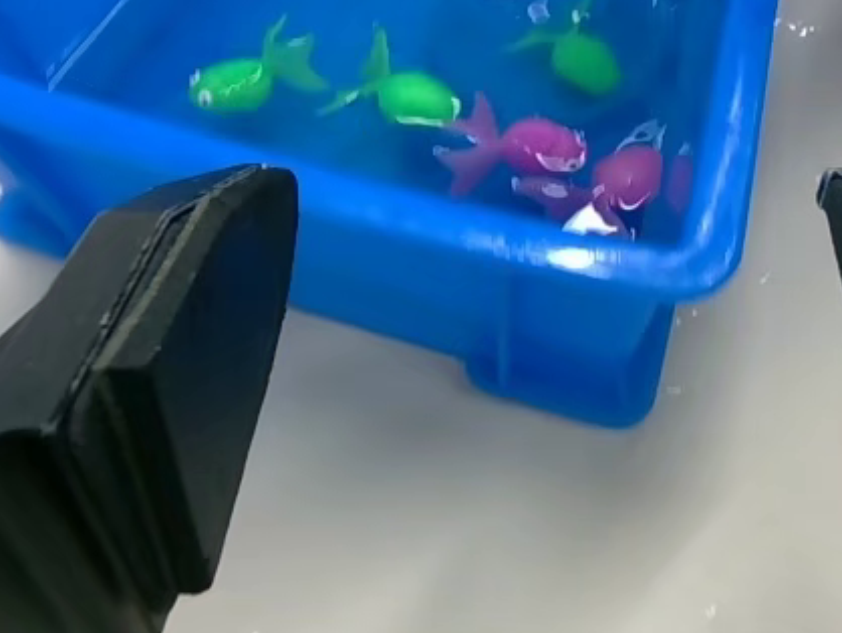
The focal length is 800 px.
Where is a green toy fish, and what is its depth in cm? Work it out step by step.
Pixel: (230, 85)
Edge pixels: (190, 86), (310, 51)
Apparent size = √((310 − 190)² + (86 − 51)²) = 125 px
Actual size ≈ 3.4 cm
Distance = focal length × actual size ÷ apparent size = 800 × 3.4 ÷ 125 = 21.8 cm
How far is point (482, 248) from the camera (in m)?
0.137
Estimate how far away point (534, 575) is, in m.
0.169
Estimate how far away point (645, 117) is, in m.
0.219
